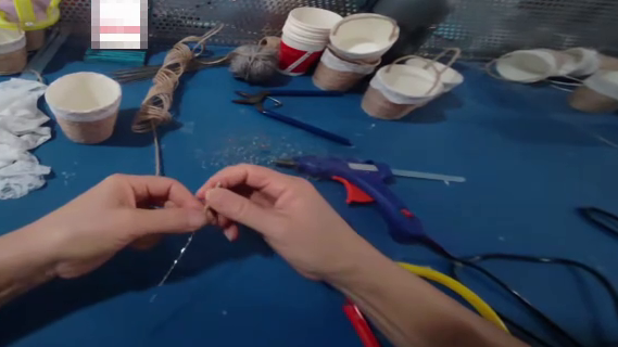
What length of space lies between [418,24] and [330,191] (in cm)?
32.0

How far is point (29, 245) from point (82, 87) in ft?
0.698

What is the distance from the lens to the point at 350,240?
0.849ft

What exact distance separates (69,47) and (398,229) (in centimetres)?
50.0

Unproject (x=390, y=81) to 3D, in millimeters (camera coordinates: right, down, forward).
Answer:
(105, -161, 498)

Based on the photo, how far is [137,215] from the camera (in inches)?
7.99

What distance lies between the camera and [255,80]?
472 millimetres

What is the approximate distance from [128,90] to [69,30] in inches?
8.47

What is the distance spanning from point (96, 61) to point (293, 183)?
0.369 meters

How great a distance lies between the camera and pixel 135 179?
227 mm

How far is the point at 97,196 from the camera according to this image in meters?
0.205

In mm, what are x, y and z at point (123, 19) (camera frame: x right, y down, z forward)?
(-280, -322, 450)

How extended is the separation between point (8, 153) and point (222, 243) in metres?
0.230

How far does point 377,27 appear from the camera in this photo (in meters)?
0.491

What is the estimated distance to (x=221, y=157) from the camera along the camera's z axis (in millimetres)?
383

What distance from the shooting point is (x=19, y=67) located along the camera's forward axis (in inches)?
13.15

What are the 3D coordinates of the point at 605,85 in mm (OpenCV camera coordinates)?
(406, -185, 665)

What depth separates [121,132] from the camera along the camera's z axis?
35.1 cm
